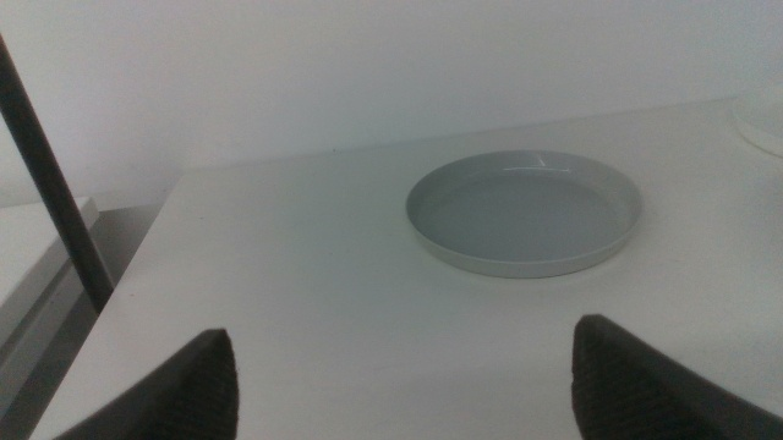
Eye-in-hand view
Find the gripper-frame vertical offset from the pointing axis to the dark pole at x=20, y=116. up: 0.4 cm
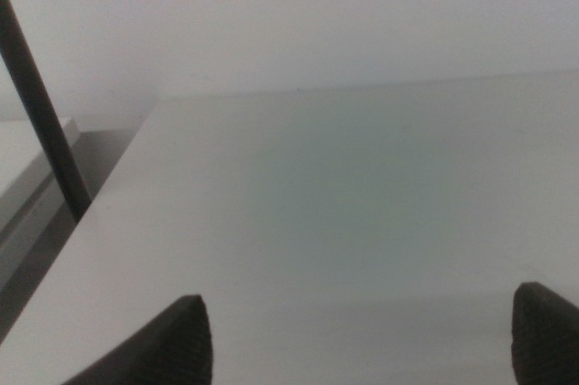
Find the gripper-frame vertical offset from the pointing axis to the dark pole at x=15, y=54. up: 4.0 cm
